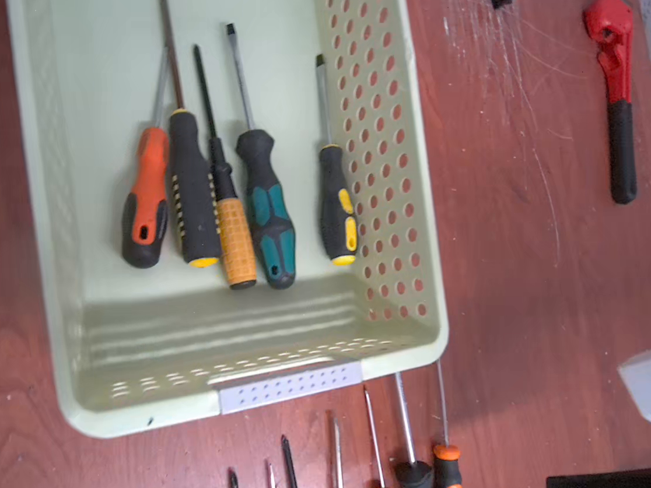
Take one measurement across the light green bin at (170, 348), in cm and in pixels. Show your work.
Real size ≈ 21.7 cm
Edges: (31, 192), (423, 143)
Size in pixels = √((423 - 31)² + (192 - 143)²) = 395 px
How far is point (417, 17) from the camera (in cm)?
36.0
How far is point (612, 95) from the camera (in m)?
0.457
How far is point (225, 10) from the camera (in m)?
0.288
